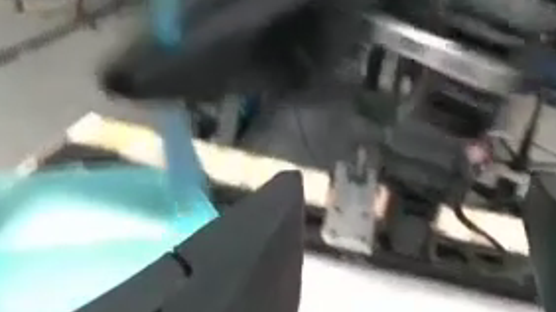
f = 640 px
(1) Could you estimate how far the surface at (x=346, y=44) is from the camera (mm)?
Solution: Approx. 217 millimetres.
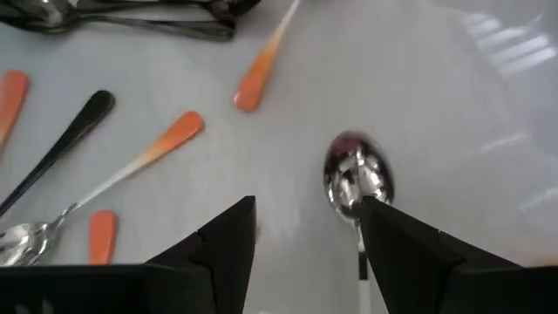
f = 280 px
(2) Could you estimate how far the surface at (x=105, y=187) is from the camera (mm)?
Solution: Approx. 188 millimetres.
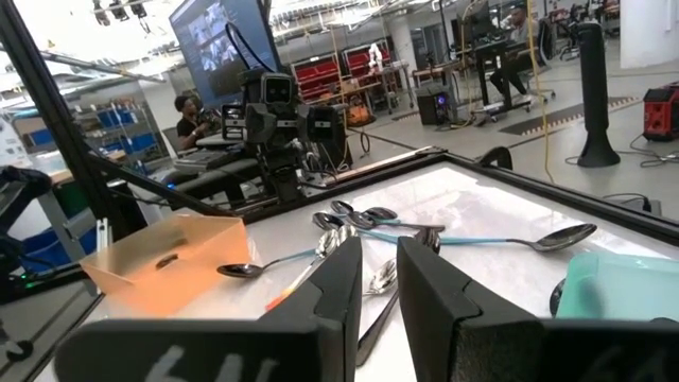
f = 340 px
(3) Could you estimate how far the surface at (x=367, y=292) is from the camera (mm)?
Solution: Approx. 405 millimetres.
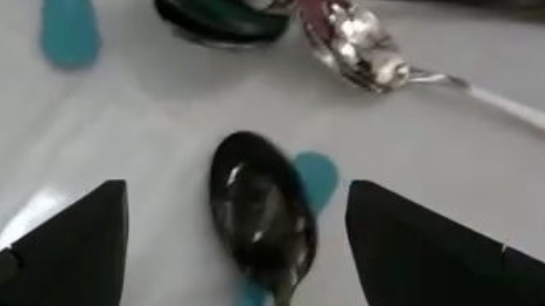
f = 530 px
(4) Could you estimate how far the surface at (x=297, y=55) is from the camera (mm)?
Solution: Approx. 196 millimetres.
